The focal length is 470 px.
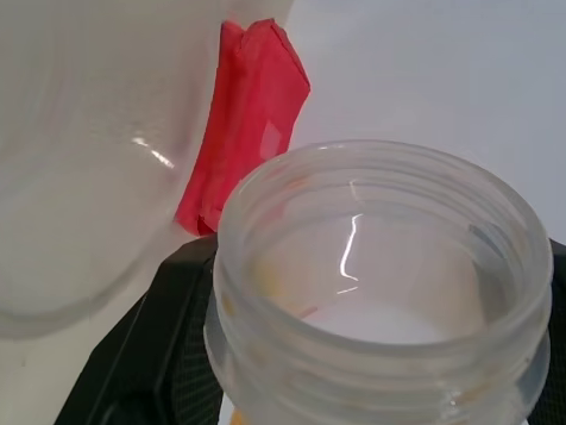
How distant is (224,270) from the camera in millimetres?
73

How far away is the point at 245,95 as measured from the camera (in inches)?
18.36

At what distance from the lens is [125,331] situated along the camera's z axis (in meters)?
0.067

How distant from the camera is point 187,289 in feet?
0.235

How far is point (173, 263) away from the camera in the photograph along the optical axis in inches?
3.05

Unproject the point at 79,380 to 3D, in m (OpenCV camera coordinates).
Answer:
(-0.027, 0.022, 0.063)

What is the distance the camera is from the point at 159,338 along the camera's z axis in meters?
0.065

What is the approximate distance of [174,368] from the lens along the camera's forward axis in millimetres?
62

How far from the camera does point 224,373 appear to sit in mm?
71

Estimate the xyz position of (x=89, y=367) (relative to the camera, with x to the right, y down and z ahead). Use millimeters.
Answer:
(-26, 20, 64)

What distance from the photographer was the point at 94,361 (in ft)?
0.211
